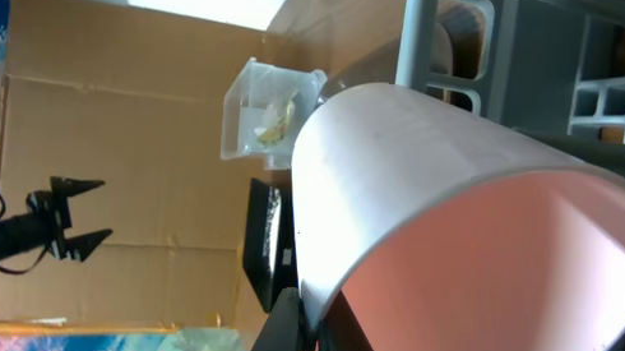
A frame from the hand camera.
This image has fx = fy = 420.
How far away does the spot at pixel (231, 220) sit from the point where this was shot? Answer: 114.2 centimeters
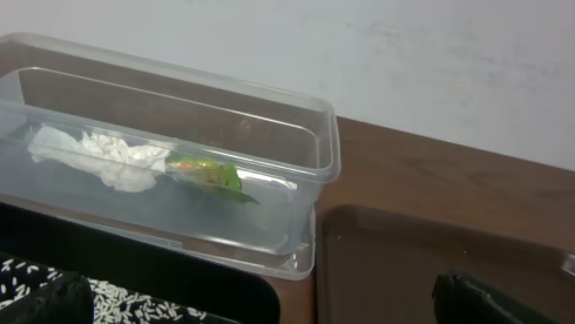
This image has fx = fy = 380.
How far away does the spot at pixel (505, 213) sit from the point where this was shot? Answer: 48.7 centimeters
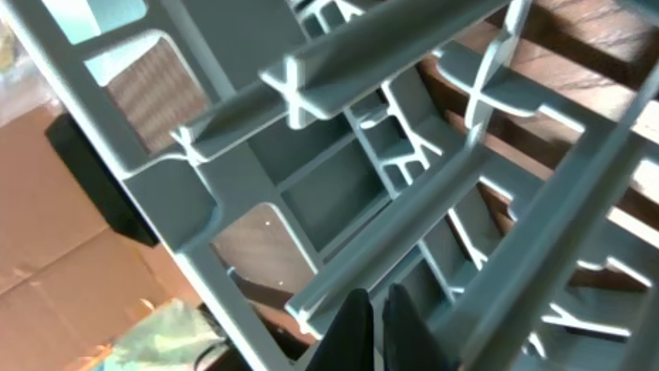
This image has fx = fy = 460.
How far away does the spot at pixel (642, 46) sit from the point where this was shot? Answer: 10.7 centimeters
